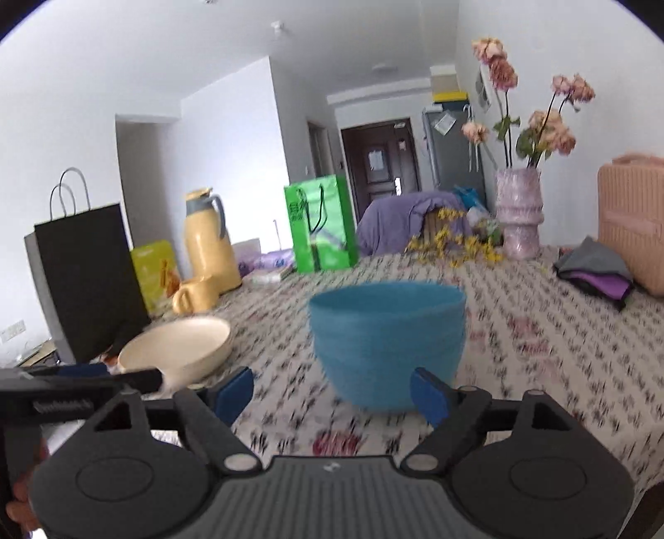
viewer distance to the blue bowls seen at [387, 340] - 22 cm.
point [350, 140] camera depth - 472 cm.
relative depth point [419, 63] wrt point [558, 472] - 301 cm.
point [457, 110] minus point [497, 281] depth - 206 cm.
